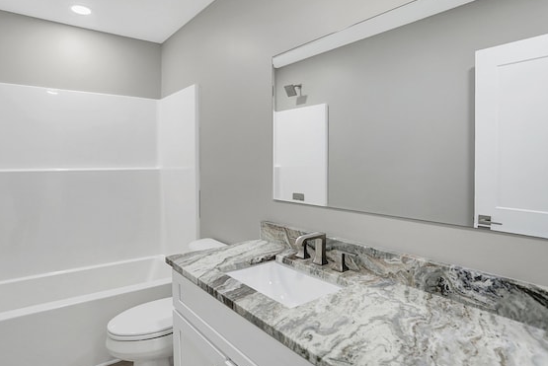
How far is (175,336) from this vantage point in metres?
1.45

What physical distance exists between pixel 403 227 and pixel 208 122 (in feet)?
5.28

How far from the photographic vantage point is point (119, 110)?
9.49ft

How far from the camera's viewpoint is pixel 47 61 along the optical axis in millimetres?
2544

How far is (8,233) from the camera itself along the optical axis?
2.39 m

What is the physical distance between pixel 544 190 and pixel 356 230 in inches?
25.5

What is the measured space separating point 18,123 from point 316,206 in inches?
98.7

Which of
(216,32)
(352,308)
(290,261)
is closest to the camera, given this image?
(352,308)

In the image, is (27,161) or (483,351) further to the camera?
(27,161)

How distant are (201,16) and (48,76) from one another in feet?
4.67

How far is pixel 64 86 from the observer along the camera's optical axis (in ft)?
8.65

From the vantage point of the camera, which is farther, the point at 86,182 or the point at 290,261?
the point at 86,182

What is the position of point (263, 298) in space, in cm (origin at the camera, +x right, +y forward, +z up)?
(-4, 105, -38)

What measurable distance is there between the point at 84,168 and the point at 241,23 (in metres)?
1.90

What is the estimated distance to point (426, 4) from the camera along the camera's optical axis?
115 centimetres

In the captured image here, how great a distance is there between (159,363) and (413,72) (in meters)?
1.98

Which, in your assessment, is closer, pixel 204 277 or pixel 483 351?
pixel 483 351

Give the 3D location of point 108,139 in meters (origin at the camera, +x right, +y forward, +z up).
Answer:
(-1.56, 2.86, 0.41)

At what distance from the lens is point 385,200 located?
1315 millimetres

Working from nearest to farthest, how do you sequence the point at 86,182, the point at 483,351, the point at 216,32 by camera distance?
the point at 483,351, the point at 216,32, the point at 86,182

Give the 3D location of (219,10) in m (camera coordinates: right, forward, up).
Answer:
(-0.39, 2.18, 1.23)

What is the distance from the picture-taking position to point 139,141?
304 cm

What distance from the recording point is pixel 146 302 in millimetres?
2203
